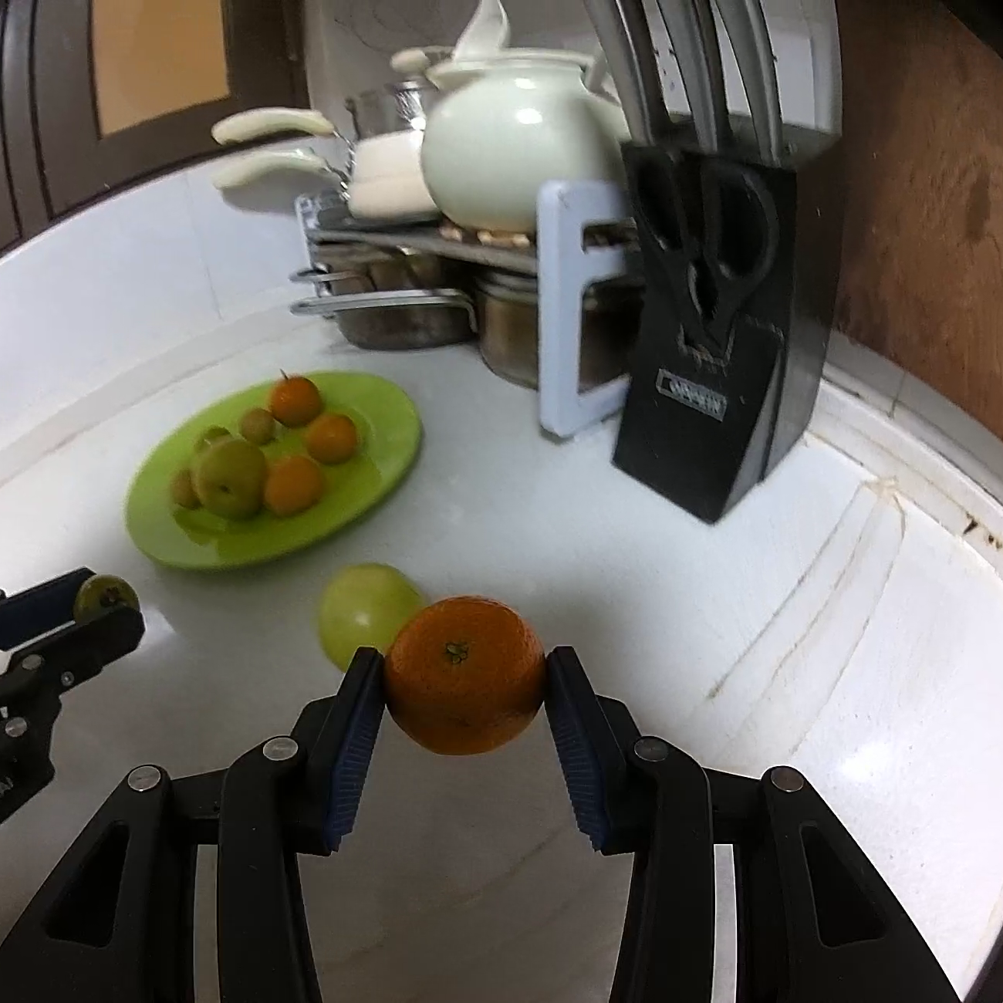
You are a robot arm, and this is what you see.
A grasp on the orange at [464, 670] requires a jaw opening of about 38 millimeters.
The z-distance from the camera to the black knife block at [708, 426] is 224 millimeters.
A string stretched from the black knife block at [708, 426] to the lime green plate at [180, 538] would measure 313 millimeters.
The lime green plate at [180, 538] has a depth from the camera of 259 millimeters.
